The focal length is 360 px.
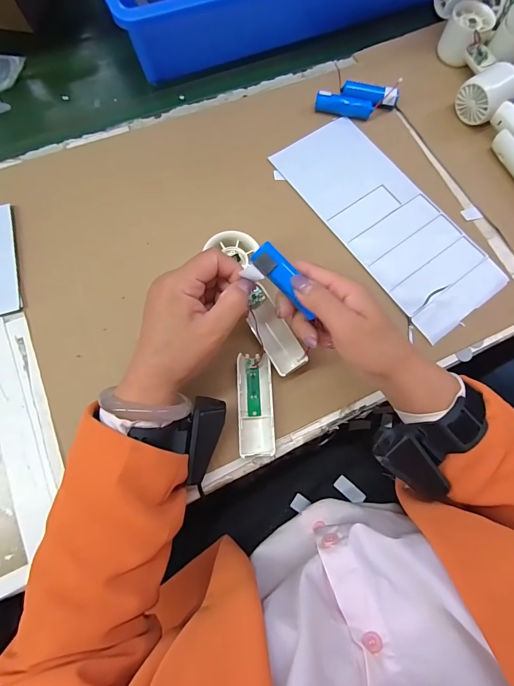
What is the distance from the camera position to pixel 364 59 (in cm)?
48.5

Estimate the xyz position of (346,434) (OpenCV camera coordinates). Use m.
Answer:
(0.111, 0.110, 0.446)

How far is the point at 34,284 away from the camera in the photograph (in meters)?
0.40

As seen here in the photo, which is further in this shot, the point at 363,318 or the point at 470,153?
the point at 470,153

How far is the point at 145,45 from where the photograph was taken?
428mm

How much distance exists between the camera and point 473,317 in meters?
0.38

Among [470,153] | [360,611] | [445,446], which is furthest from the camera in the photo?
[470,153]

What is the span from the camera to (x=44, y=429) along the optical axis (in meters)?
0.37

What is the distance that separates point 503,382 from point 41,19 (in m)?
0.87

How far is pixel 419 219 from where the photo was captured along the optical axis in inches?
16.20

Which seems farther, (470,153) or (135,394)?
(470,153)

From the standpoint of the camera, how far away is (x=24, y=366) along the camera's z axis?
38.6cm

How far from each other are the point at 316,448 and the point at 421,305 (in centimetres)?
21.3

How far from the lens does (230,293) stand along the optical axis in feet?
0.91

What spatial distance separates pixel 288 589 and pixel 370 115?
0.52m

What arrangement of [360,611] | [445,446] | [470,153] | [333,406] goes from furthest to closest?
[470,153]
[333,406]
[445,446]
[360,611]

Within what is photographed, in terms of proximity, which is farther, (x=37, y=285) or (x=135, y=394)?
(x=37, y=285)

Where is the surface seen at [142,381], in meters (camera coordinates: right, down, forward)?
(-0.084, 0.027, 0.280)

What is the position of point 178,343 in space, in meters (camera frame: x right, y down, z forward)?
(-0.057, -0.001, 0.271)

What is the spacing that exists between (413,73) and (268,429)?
20.74 inches

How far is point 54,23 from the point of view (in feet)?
1.75

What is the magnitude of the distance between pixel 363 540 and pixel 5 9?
771mm

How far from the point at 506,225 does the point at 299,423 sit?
1.123ft
